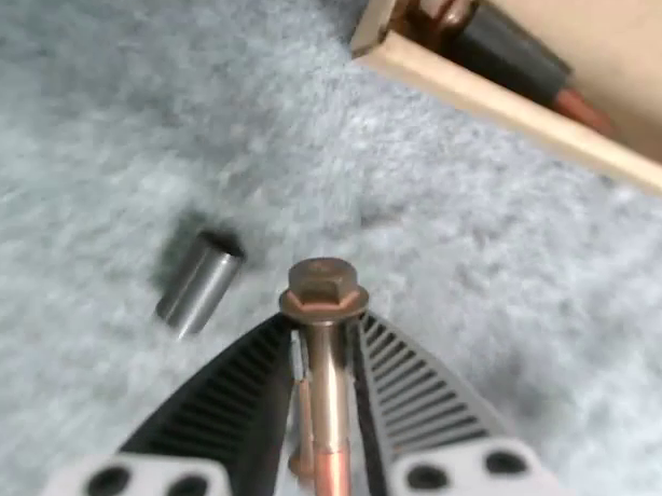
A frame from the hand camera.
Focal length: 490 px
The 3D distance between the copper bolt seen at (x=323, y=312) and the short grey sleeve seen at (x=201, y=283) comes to 6 cm.
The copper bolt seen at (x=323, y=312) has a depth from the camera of 12 cm.
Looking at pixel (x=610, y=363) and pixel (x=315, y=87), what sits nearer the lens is pixel (x=315, y=87).
